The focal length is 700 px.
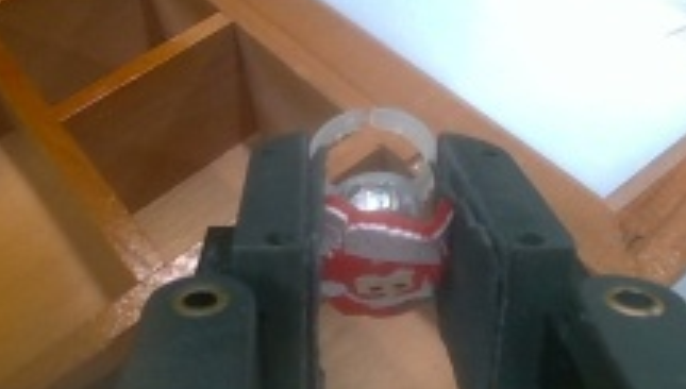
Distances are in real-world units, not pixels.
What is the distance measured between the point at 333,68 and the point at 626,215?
0.08m

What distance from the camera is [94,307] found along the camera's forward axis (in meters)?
0.20

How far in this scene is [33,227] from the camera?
215mm

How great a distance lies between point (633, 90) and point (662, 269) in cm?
10.2

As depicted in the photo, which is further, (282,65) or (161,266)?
(282,65)

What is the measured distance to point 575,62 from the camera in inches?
9.32

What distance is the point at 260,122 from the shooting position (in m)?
0.22

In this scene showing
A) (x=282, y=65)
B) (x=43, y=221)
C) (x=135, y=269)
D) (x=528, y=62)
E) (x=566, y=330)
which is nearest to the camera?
(x=566, y=330)

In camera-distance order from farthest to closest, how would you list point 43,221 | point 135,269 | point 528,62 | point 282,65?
point 528,62 → point 43,221 → point 282,65 → point 135,269

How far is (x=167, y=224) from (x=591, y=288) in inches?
6.31

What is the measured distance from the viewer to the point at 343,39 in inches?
7.45

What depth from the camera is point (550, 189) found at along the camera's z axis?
0.509 feet

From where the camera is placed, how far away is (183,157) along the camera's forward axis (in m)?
0.21

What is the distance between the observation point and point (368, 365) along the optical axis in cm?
18.2

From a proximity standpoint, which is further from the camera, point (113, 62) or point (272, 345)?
point (113, 62)

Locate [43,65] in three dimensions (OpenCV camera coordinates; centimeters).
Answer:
(-10.4, -4.5, 23.3)

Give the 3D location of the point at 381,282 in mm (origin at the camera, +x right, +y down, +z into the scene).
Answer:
(5, 11, 92)

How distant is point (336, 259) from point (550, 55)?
6.96 inches

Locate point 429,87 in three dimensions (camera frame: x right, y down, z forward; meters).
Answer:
(0.022, -0.028, 0.178)

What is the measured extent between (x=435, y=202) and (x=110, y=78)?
120mm

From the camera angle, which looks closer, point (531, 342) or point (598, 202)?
point (531, 342)

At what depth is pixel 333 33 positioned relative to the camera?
0.628 ft

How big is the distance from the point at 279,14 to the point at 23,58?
0.09m
